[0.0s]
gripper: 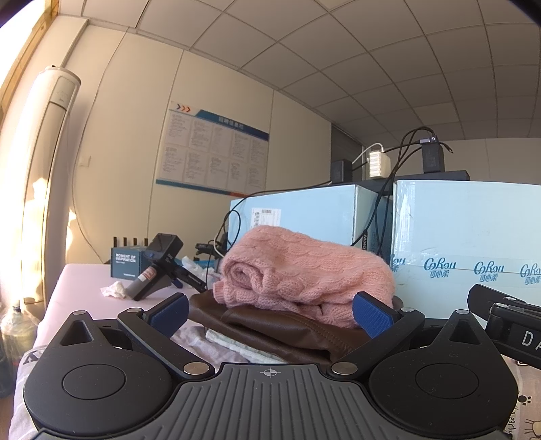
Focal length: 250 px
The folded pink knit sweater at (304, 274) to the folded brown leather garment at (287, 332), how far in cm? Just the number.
7
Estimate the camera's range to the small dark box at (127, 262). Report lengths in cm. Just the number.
68
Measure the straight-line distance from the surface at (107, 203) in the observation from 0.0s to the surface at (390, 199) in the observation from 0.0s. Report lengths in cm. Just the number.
193
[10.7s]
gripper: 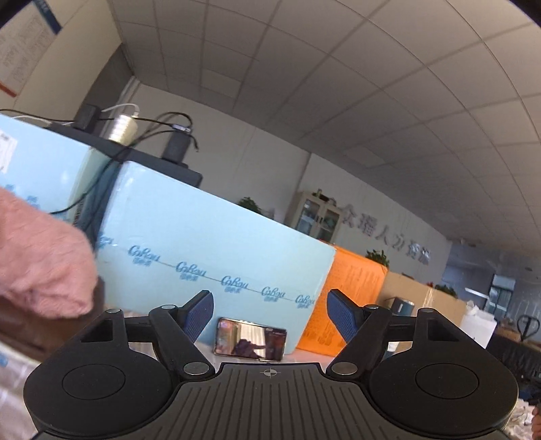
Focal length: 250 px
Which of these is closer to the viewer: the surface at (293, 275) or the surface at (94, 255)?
surface at (94, 255)
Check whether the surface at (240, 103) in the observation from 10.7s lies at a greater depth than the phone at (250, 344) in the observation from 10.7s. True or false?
true
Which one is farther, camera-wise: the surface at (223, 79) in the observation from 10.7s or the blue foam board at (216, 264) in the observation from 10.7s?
surface at (223, 79) in the observation from 10.7s
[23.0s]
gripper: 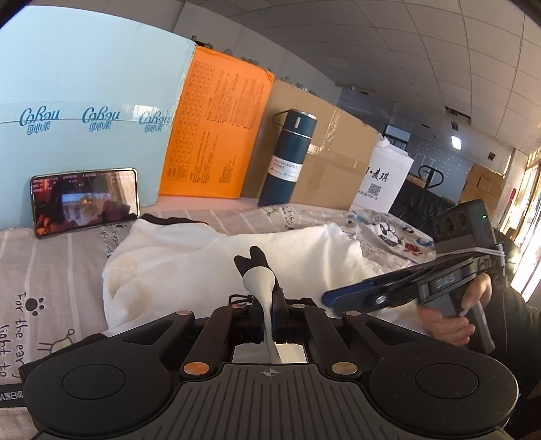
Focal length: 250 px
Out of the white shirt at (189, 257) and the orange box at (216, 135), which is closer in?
white shirt
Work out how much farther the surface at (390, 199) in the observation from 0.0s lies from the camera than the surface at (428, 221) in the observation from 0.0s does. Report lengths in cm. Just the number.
14
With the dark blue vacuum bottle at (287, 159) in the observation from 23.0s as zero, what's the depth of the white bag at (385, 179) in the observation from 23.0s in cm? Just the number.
35
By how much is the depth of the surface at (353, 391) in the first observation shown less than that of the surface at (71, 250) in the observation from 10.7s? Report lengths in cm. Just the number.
17
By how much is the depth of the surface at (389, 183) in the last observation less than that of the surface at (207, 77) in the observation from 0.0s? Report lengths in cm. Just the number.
128
